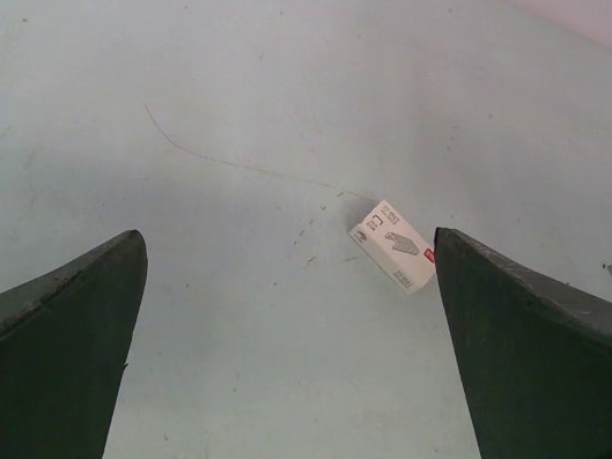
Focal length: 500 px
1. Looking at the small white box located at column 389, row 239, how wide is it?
0.032 meters
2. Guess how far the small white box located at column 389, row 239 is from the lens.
0.307 meters
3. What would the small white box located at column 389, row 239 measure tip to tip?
0.054 meters
